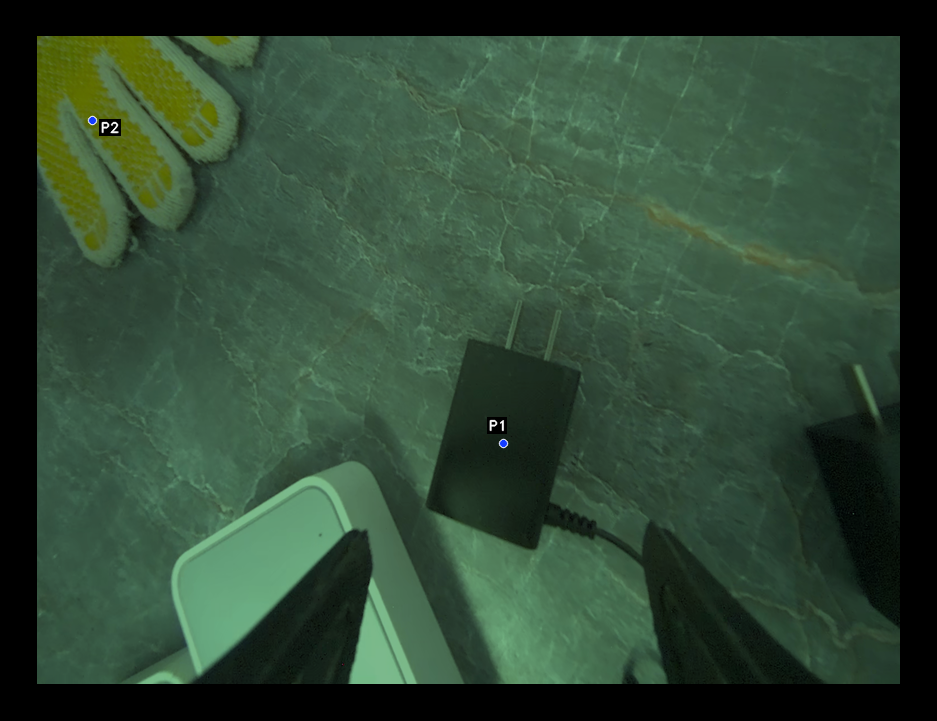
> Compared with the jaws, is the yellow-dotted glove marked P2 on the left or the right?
Left!
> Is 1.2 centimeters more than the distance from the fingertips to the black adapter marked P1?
no
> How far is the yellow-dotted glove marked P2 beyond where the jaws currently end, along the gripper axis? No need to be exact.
About 13 centimeters.
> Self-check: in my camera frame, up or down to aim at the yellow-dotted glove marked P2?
Head up to aim at the yellow-dotted glove marked P2.
